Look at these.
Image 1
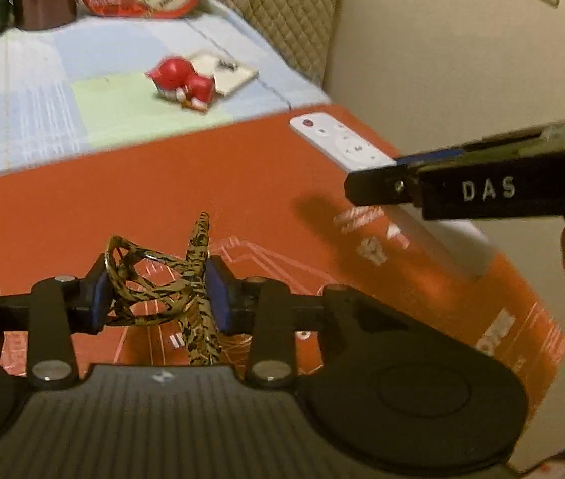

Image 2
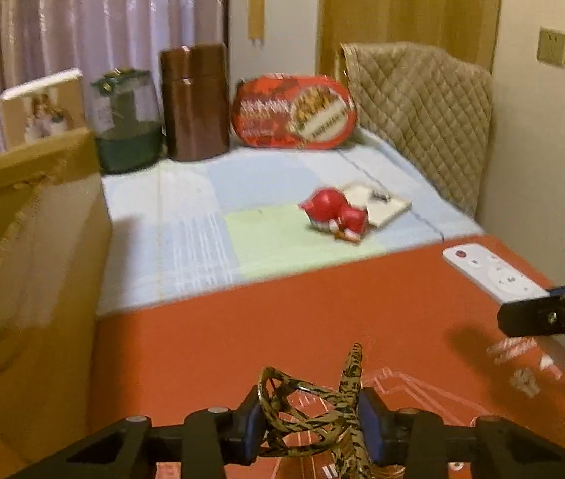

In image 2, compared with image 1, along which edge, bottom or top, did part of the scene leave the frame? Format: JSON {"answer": "bottom"}
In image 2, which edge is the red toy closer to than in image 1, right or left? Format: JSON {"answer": "right"}
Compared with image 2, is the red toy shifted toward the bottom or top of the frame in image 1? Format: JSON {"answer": "top"}
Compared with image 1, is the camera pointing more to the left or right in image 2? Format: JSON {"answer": "left"}
